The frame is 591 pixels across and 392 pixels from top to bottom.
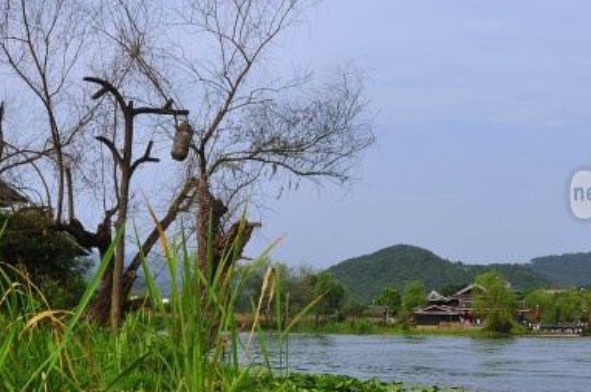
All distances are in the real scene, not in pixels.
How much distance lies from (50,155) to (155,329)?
631 inches

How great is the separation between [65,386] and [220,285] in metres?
0.64

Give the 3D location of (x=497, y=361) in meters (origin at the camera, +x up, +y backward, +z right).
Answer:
(-3.98, -23.34, 4.85)

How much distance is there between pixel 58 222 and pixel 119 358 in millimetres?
12483

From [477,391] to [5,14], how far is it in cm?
1204

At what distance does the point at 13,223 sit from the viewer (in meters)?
21.9

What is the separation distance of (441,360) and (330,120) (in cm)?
777

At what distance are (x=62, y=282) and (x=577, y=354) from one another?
54.3 ft

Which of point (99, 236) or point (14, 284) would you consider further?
point (99, 236)

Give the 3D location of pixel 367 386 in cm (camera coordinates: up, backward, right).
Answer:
(-208, -1060, 78)

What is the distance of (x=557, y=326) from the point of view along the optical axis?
249 feet

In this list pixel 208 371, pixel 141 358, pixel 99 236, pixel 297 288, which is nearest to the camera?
pixel 141 358

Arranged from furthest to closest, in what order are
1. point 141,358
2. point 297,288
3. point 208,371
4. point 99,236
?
point 297,288
point 99,236
point 208,371
point 141,358

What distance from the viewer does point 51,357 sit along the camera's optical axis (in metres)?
2.70

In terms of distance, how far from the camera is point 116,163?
58.5 ft

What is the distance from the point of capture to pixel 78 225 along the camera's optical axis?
17838 millimetres

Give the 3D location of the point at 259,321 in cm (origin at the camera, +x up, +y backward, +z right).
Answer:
(-45, -346, -13)

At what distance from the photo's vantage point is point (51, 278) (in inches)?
909

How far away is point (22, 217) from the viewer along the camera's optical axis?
69.1 ft

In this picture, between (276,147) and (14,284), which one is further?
(276,147)

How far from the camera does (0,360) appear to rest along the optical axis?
7.50 feet

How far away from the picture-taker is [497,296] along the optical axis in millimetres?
72100
